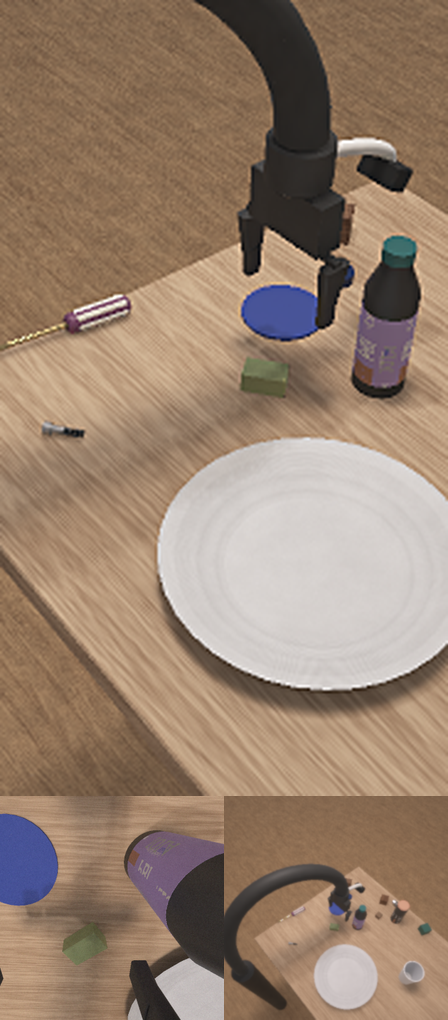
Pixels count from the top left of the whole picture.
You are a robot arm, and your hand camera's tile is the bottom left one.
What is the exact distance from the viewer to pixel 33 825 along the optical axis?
0.473 feet

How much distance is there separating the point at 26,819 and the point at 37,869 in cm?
4.3

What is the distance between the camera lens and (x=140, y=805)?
0.156 meters

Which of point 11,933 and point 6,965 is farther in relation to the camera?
point 6,965

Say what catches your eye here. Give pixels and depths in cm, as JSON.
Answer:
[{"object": "block", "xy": [85, 944], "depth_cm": 18.7}, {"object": "plate", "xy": [206, 996], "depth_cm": 28.5}, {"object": "coaster", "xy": [11, 859], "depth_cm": 15.3}, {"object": "bottle", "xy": [214, 905], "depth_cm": 6.9}]

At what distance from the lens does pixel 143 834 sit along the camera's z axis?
0.537 feet

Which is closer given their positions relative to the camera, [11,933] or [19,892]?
[19,892]

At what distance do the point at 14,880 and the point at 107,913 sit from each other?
10.1 centimetres

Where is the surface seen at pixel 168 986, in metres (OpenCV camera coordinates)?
(0.074, 0.106, 0.259)

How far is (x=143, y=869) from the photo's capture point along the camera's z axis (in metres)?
0.125

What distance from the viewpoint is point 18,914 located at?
18.3cm

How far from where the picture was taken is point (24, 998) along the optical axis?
0.245 meters

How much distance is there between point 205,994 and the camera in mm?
282

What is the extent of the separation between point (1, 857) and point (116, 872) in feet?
0.356

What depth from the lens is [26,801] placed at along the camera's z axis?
0.139 metres

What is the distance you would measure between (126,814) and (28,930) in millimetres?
154

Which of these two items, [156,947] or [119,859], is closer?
[119,859]

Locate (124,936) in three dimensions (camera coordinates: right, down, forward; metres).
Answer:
(0.013, 0.033, 0.218)
